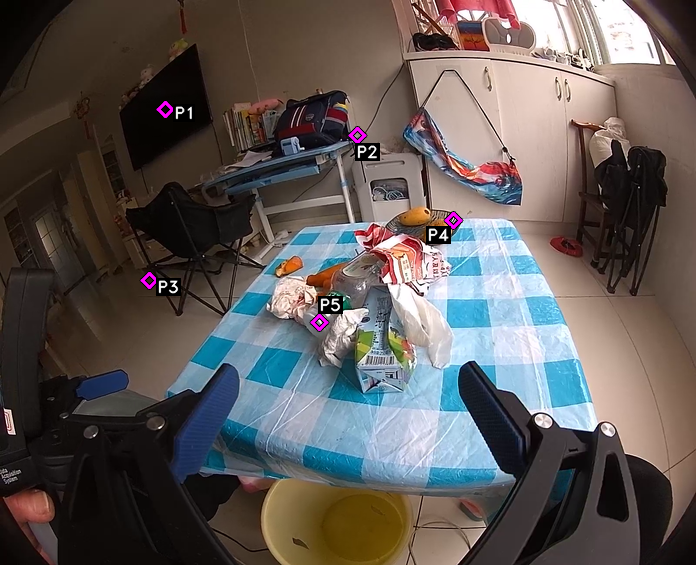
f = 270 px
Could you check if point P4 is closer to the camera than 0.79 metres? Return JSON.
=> {"value": true}
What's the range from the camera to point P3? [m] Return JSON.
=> {"value_m": 1.919}
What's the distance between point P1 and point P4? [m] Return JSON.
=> {"value_m": 2.302}
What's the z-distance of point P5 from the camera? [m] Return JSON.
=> {"value_m": 0.297}
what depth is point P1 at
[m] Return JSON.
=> {"value_m": 1.380}
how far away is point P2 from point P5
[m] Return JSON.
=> {"value_m": 1.455}
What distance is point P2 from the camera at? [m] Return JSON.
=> {"value_m": 1.390}
